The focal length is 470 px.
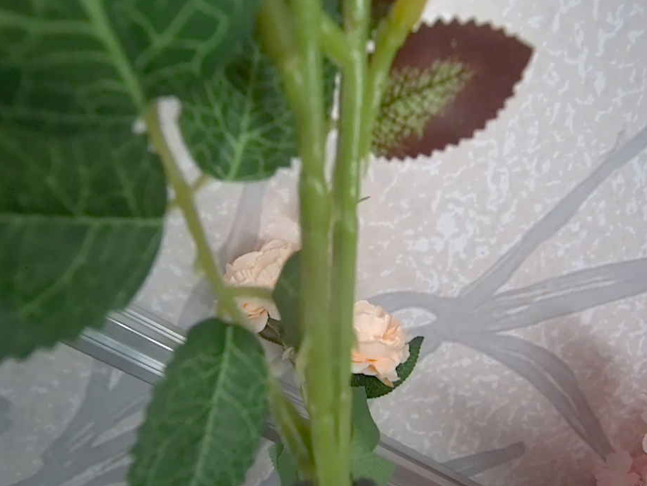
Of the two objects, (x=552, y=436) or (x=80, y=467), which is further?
(x=552, y=436)

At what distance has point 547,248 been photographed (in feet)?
1.345

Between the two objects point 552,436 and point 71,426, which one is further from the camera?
point 552,436

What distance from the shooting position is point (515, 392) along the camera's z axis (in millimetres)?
450

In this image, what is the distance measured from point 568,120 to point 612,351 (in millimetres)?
223

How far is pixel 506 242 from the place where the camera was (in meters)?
0.401

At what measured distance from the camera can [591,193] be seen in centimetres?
40.1

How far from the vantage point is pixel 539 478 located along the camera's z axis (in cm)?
48.6

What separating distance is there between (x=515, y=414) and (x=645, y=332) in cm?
14.8

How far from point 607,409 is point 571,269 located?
0.161 metres

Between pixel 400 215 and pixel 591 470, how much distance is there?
1.149 feet

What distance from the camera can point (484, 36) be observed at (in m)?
0.080

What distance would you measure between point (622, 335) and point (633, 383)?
5.8 cm

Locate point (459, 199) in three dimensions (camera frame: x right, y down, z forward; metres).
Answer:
(0.111, -0.033, 0.382)

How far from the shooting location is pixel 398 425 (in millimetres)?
438

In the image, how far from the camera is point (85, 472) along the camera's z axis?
1.297ft

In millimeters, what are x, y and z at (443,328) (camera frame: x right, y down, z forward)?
(107, 70, 416)

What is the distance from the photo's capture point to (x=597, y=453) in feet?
1.607

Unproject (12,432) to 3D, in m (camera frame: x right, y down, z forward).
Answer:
(-0.239, 0.136, 0.374)

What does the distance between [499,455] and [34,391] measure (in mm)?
417
